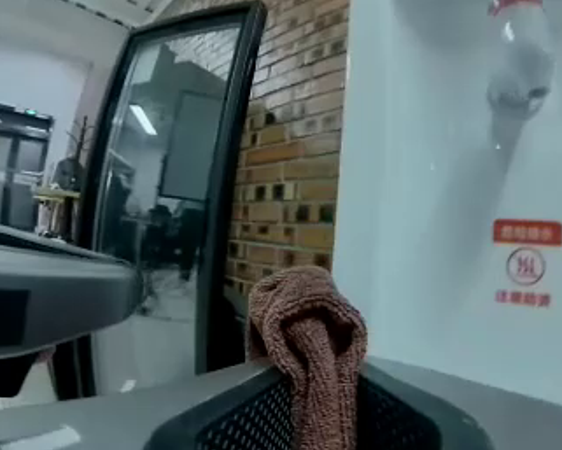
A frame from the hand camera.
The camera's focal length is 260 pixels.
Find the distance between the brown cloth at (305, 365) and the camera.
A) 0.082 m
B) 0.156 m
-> A
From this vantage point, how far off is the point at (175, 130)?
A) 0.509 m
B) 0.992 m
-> A
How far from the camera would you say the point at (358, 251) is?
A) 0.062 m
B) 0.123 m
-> B
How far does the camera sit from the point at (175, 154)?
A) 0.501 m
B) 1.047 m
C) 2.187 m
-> A
